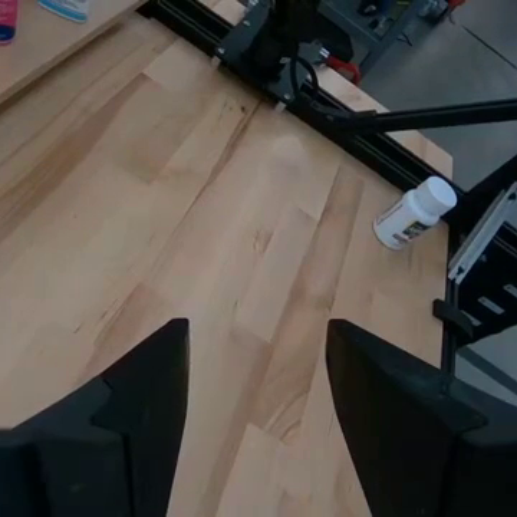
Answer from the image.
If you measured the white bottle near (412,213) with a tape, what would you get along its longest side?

roughly 0.102 m

